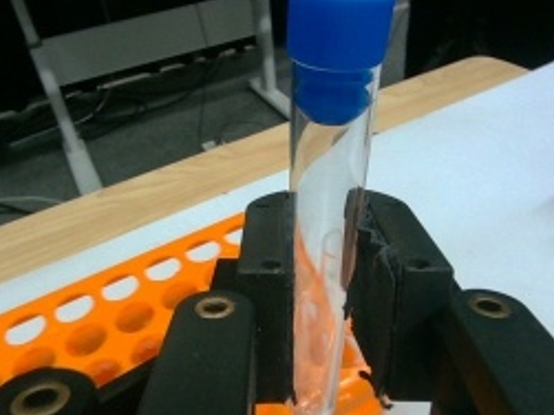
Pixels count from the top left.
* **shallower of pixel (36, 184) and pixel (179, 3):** Pixel (36, 184).
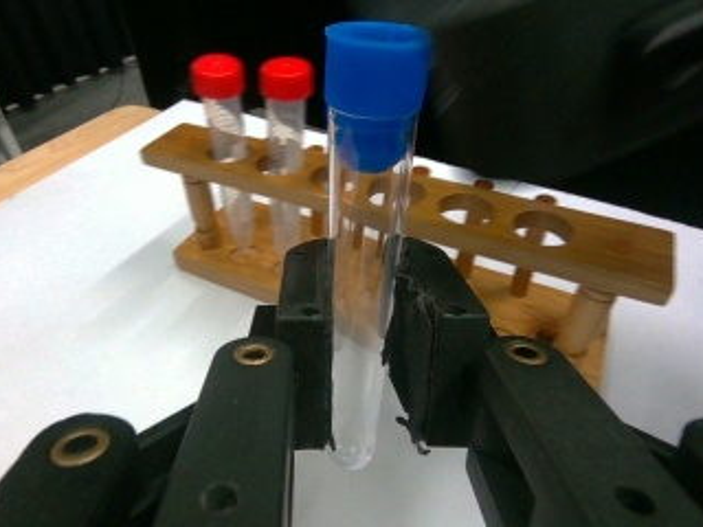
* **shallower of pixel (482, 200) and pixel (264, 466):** Pixel (264, 466).
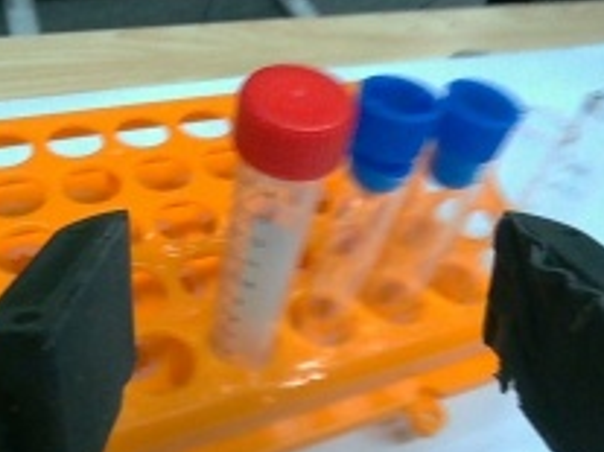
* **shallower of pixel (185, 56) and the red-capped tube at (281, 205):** The red-capped tube at (281, 205).
